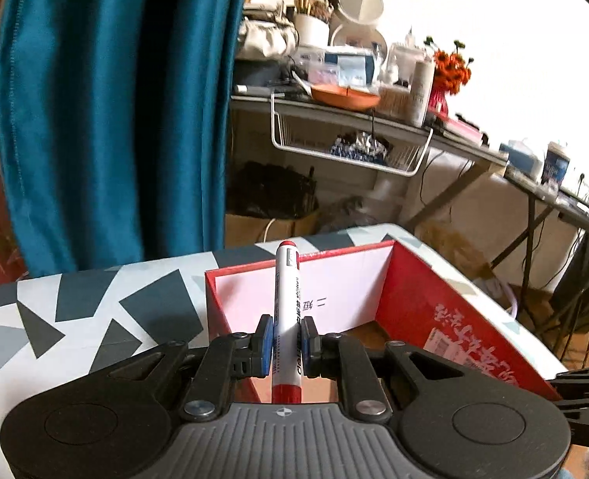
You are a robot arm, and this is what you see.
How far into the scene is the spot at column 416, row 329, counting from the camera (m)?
0.311 m

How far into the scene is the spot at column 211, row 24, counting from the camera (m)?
0.345 m

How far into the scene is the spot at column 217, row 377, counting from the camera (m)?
0.070 m

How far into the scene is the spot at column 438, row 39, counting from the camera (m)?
0.821 m

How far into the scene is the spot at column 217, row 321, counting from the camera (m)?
0.208 m

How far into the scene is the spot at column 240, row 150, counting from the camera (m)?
1.136 m

